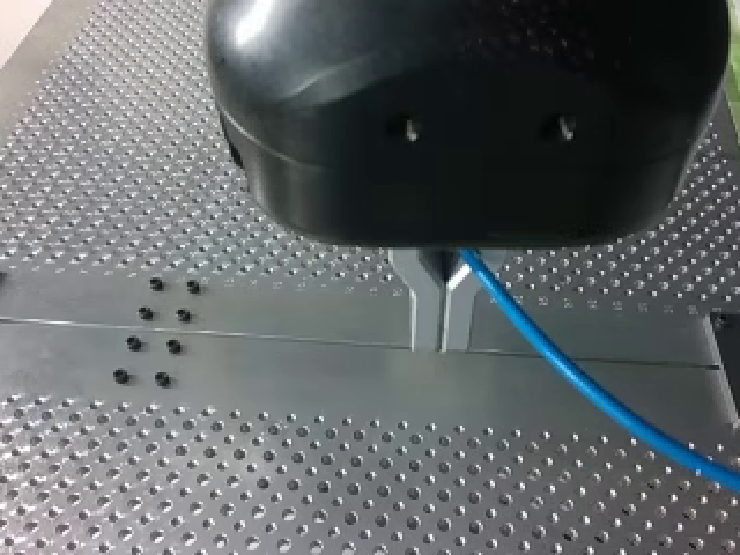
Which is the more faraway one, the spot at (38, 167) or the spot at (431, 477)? The spot at (38, 167)
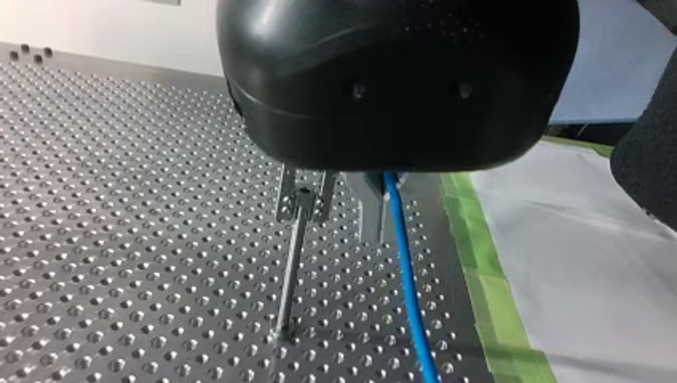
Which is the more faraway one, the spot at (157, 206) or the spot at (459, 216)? The spot at (459, 216)
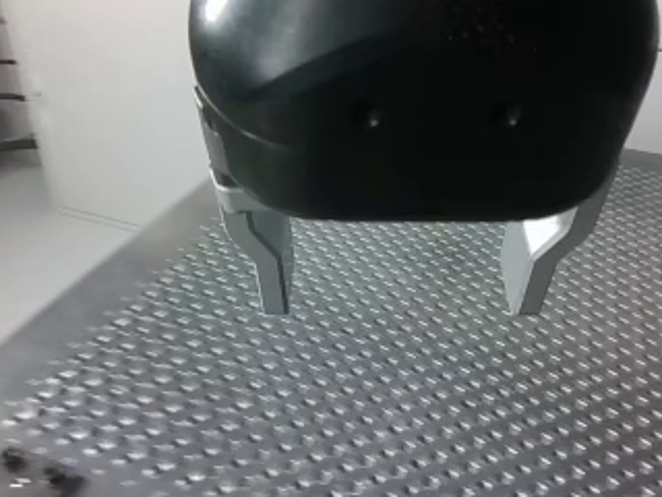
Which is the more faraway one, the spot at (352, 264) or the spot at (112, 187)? The spot at (112, 187)
